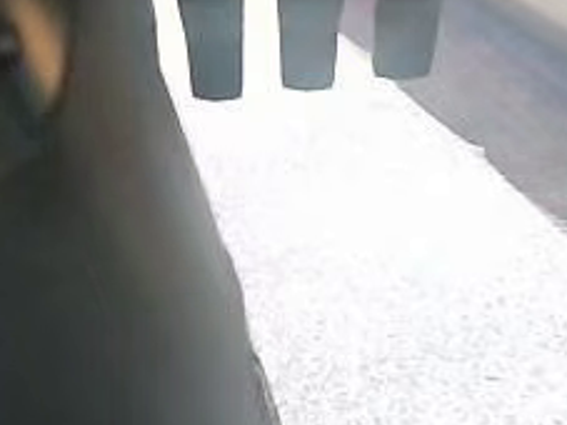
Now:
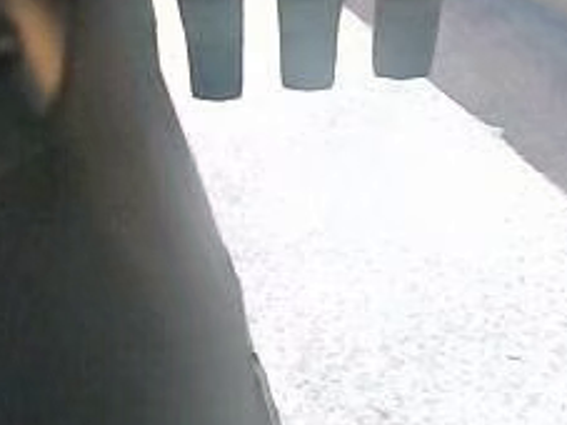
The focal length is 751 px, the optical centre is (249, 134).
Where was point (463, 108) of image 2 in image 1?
[444, 126]
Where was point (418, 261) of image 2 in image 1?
[399, 280]
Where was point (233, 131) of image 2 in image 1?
[218, 148]
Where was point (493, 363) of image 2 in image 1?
[471, 384]
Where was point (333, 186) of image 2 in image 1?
[316, 204]
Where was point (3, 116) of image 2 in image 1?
on the gripper
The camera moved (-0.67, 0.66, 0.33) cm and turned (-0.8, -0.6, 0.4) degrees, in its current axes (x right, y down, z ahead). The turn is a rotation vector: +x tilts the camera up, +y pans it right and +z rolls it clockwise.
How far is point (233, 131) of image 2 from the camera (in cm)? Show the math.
Same point in image 1: (218, 148)
Lens distortion: small
Without the rotation = (218, 148) rotated by (0.8, 0.6, -0.4) degrees = (226, 138)
Shift in x = 226 - 233 = -7 px, too small to triangulate
Estimated depth ≈ 71.3 cm
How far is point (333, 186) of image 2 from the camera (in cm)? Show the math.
Same point in image 1: (316, 204)
Lens distortion: small
Without the rotation = (316, 204) rotated by (0.8, 0.6, -0.4) degrees = (324, 193)
Shift in x = 324 - 333 = -9 px, too small to triangulate
Estimated depth ≈ 64.2 cm
